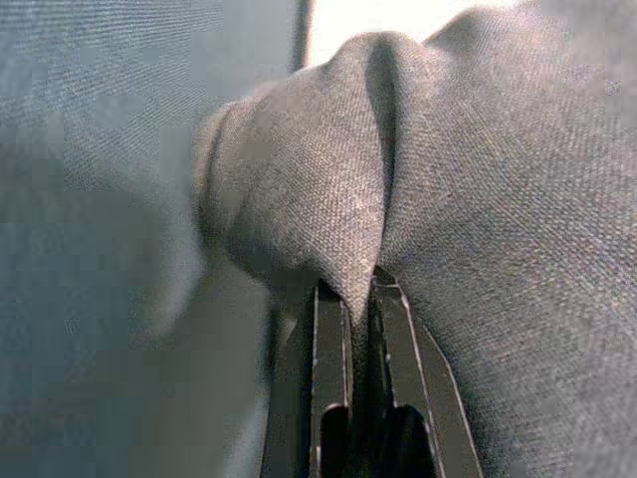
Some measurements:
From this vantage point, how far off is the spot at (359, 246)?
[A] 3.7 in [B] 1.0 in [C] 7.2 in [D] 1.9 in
[A] 3.7 in
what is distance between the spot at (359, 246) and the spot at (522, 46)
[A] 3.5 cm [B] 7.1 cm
[B] 7.1 cm
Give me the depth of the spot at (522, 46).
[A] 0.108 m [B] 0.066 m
[A] 0.108 m
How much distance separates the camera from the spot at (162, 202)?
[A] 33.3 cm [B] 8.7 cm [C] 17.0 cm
[C] 17.0 cm
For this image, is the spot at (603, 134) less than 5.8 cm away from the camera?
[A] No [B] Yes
[A] No
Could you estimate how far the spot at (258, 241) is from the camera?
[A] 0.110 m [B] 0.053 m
[A] 0.110 m
